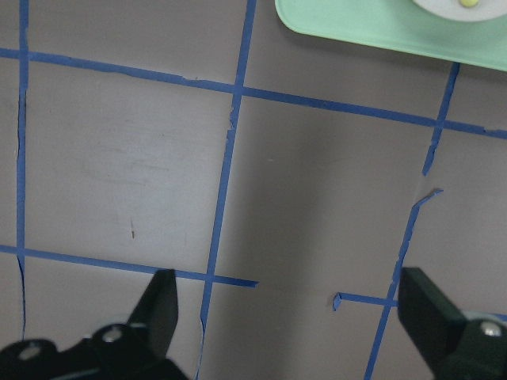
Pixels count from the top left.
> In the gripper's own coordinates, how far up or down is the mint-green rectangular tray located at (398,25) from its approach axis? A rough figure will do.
Up: 0.16 metres.
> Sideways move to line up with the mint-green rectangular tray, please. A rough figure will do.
Right: 0.13 metres.
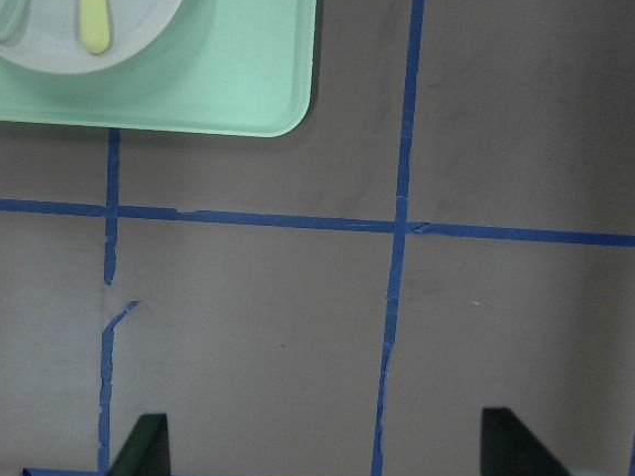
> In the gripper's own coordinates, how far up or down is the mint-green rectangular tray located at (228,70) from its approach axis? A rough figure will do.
Up: 0.17 metres.
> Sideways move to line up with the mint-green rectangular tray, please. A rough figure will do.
Left: 0.06 metres.
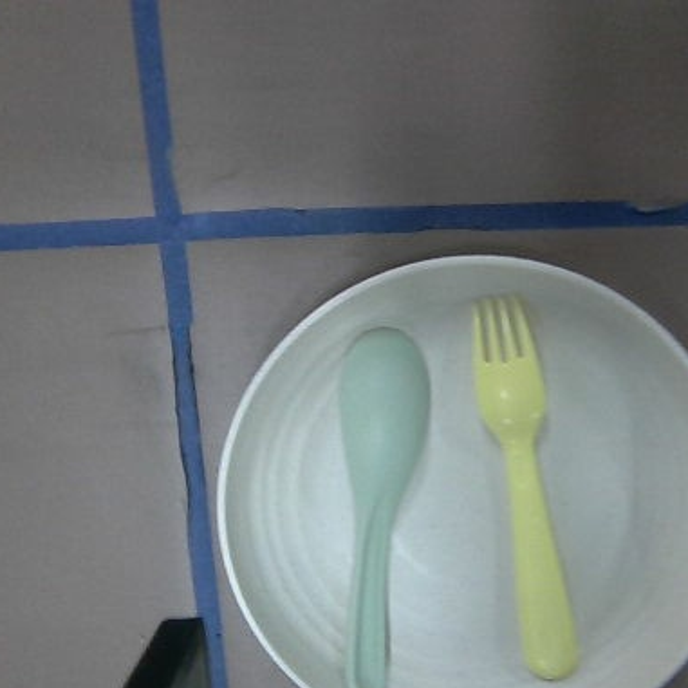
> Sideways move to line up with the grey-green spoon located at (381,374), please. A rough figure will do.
Left: 0.02 metres.
